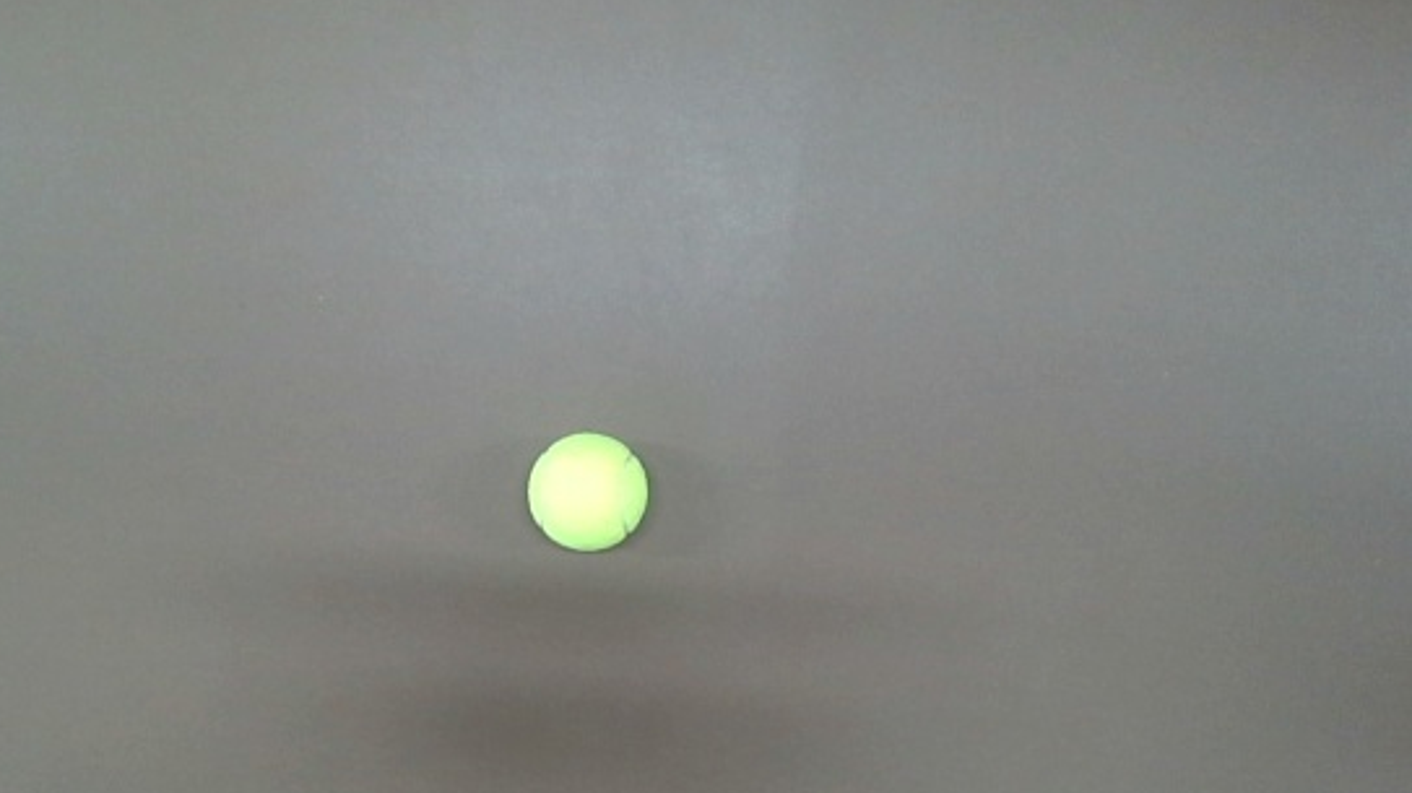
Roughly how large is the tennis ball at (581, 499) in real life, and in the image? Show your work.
True size ≈ 6.4 cm
Endpoints: (547, 534), (630, 451)
Size in the image = sqrt((630 - 547)^2 + (534 - 451)^2) = 117 px
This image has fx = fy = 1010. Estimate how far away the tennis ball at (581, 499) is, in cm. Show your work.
Distance = focal length * true size / size in the image = 1010 * 6.4 / 117 = 55.2 cm
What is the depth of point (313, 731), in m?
0.620
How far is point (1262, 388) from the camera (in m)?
0.574
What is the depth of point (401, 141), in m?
0.571
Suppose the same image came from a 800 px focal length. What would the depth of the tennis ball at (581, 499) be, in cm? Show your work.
Distance = focal length * true size / size in the image = 800 * 6.4 / 117 = 43.8 cm
